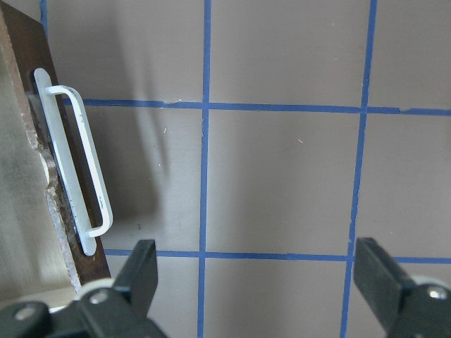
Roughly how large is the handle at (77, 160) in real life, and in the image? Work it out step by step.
True size ~ 16.6 cm
Edges: (57, 85), (98, 235)
Size in pixels = sqrt((98 - 57)**2 + (235 - 85)**2) = 156 px
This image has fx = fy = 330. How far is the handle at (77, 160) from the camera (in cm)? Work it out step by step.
Distance = focal length * true size / size in pixels = 330 * 16.6 / 156 = 35.1 cm
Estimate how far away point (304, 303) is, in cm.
53.8
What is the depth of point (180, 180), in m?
0.51
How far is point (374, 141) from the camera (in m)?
0.50
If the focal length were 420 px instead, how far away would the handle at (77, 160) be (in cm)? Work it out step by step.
Distance = focal length * true size / size in pixels = 420 * 16.6 / 156 = 44.7 cm
